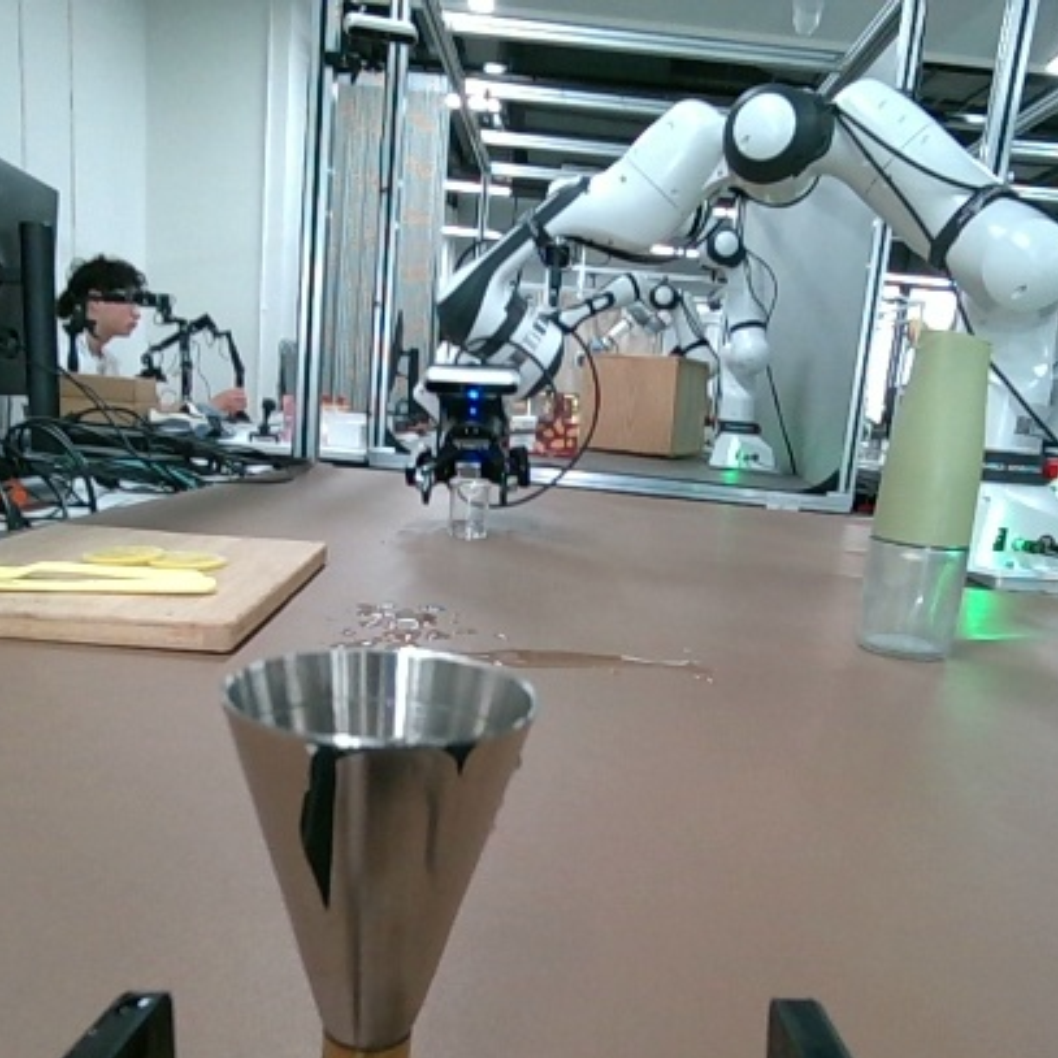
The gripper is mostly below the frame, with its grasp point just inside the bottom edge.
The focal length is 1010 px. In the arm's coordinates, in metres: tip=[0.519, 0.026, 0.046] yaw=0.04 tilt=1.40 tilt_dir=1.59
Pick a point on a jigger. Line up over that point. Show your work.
Jigger: pixel (378, 752)
Going straight down, the gripper lands at: (475, 1015)
Error right in the picture ≈ -0.015 m
Error up in the picture ≈ -0.017 m (measured in the arm's xy plane; from this camera angle, the point appears above the landing spot)
Picture right, in the arm's axes = (cos(yaw), sin(yaw)) = (cos(0.04), sin(0.04)) = (0.999, 0.040)
Picture up, in the arm's axes = (-sin(yaw), cos(yaw)) = (-0.040, 0.999)
Move = error right × picture right + error up × picture up = -0.015 × (0.999, 0.040) + (-0.017) × (-0.040, 0.999) = (-0.014, -0.018) m
Goal = tip + move = (0.519, 0.026) + (-0.014, -0.018) = (0.505, 0.008) m
Distance to move = √((-0.014)² + (-0.018)²) = 0.023 m
Lined up before moving (within 0.02 m)? 0.023 ≥ 0.02, so no
